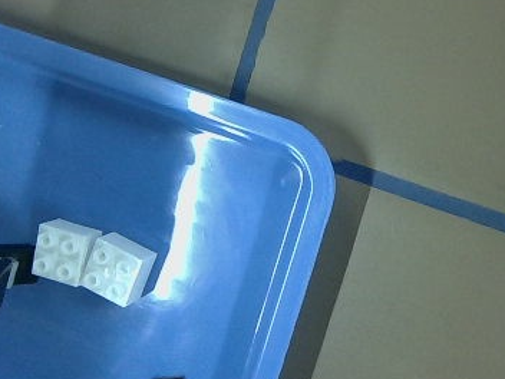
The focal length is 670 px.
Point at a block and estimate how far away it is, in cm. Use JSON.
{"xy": [65, 241], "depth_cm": 39.8}
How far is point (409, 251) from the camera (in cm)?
38.0
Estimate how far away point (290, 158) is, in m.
0.386
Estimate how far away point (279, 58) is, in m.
0.387
